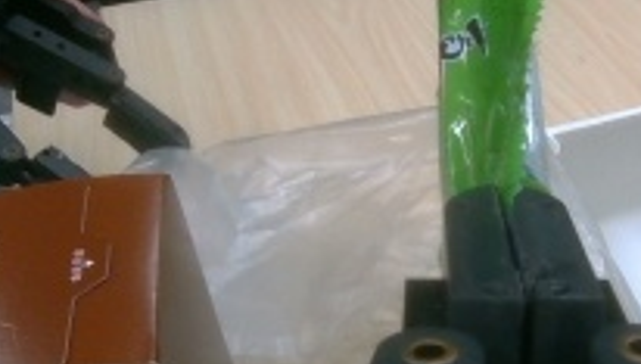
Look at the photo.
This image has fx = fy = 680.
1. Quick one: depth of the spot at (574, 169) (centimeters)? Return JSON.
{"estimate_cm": 33.9}
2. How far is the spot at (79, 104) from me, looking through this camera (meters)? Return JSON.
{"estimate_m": 0.332}
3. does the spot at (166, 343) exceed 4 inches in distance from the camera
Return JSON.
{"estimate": true}
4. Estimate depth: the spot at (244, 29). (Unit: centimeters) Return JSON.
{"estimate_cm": 54.3}
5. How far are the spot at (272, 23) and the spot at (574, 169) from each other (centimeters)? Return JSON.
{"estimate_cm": 29.2}
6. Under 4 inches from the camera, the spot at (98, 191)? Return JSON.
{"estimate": false}
